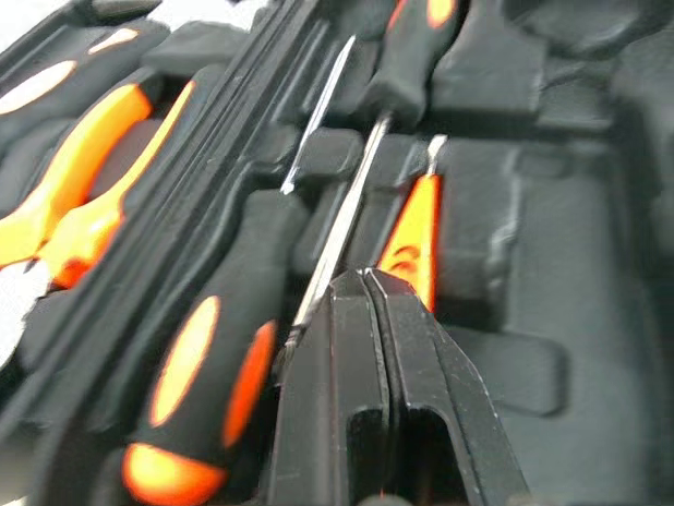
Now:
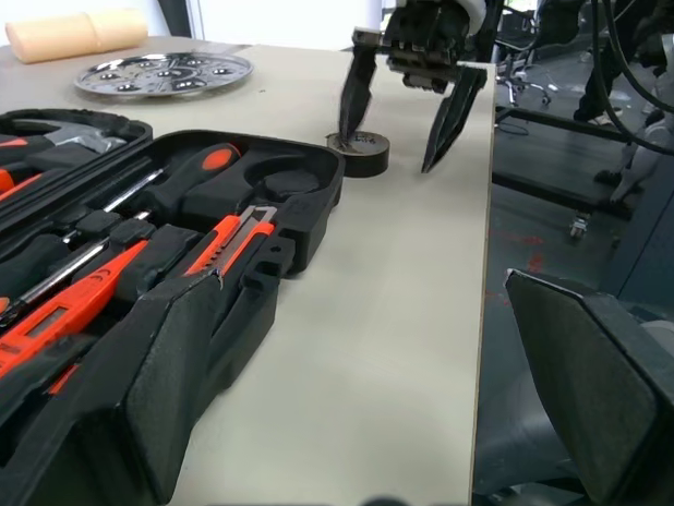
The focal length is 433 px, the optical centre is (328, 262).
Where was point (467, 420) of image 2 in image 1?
out of view
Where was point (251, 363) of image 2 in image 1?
out of view
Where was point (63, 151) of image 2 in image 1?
[190, 36]
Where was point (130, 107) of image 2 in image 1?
out of view
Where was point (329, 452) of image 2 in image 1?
out of view
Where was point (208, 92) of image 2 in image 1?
out of view
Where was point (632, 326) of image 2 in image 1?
on the gripper
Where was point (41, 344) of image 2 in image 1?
hidden
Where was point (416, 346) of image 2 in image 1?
out of view
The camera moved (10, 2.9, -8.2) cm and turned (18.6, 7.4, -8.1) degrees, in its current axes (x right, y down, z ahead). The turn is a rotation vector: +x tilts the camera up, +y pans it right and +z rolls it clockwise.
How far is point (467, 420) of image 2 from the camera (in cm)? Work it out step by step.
Same point in image 1: out of view, so can't triangulate
Estimated depth ≈ 14.8 cm
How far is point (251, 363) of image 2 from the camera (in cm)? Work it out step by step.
Same point in image 1: out of view, so can't triangulate
Estimated depth ≈ 16.6 cm
